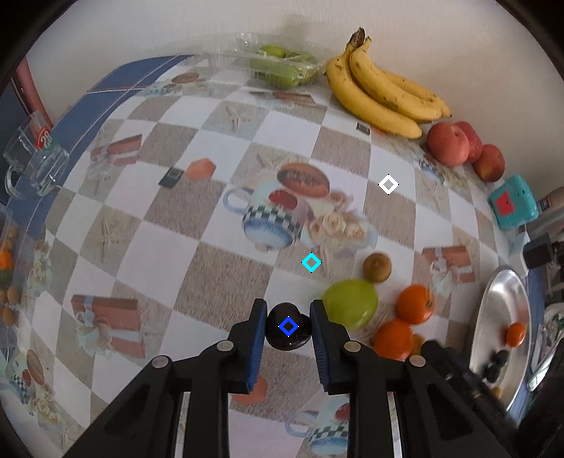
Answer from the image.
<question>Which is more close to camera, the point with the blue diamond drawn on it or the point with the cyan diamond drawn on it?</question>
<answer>The point with the blue diamond drawn on it.</answer>
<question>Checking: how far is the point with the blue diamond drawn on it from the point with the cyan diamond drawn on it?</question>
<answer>3.0 inches.</answer>
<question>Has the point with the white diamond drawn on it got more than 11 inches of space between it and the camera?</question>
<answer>No.</answer>
